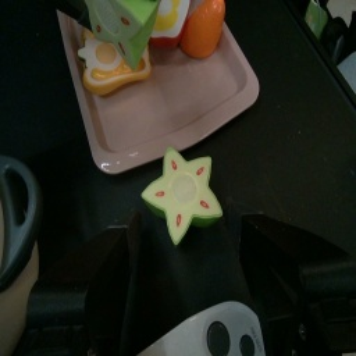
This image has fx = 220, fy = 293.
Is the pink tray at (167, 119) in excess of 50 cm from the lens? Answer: no
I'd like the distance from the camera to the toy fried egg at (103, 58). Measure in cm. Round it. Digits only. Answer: 18
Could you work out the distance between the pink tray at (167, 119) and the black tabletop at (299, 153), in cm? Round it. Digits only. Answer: 12
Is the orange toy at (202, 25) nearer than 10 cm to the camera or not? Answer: no
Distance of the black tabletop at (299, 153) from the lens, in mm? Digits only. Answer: 185
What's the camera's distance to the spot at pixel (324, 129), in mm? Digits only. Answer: 193
